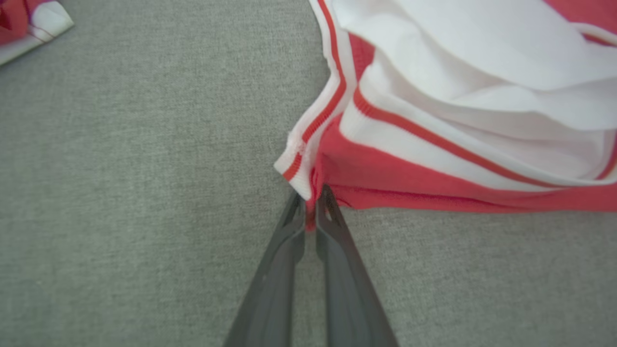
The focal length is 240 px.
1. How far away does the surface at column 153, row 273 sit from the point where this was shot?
3.4 inches
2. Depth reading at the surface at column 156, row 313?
3.3 inches
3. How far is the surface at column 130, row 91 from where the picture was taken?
4.1 inches
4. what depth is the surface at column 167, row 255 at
3.5 inches
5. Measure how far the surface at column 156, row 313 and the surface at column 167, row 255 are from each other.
0.8 inches
